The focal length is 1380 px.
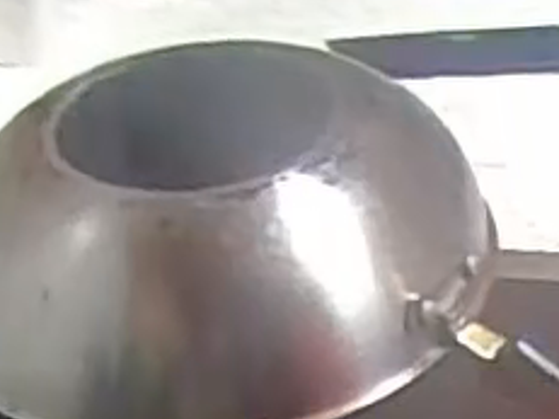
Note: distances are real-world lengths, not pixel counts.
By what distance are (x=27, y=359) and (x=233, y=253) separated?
10.9cm

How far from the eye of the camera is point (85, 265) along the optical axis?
2.174ft

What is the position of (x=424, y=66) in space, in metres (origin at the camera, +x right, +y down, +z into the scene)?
(0.100, -0.098, 0.941)

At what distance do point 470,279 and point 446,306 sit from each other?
1.9 cm

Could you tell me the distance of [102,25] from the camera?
1.071 metres

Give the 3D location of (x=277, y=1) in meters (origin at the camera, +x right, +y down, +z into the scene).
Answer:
(-0.002, -0.168, 1.110)

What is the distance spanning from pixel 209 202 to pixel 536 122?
43.1cm

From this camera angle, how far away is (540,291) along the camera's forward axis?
0.782m

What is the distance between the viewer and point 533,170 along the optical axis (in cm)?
107.7

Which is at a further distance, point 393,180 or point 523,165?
point 523,165

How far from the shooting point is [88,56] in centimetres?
107.6

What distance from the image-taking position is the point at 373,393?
67.7 cm

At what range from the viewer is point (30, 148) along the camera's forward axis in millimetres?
762

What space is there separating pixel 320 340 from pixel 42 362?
133mm

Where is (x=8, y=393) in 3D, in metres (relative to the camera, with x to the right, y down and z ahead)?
(-0.129, 0.087, 0.666)

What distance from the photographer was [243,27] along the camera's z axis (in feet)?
3.602

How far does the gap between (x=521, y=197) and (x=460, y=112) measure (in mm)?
138

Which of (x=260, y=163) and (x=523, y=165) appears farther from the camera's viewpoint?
(x=523, y=165)

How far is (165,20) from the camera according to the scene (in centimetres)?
106.2

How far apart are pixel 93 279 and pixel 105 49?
0.442 meters

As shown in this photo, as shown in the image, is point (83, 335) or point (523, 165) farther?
point (523, 165)
